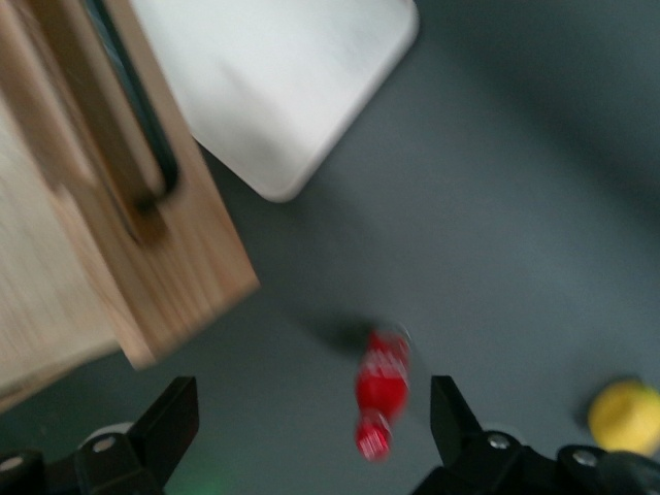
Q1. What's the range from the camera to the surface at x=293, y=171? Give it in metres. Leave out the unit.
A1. 0.48

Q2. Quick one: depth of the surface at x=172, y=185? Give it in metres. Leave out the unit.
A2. 0.24

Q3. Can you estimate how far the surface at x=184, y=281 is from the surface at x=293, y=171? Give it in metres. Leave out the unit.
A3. 0.26

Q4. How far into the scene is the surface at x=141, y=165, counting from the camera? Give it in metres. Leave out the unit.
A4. 0.23

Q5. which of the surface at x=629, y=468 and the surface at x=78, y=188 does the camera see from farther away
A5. surface at x=78, y=188

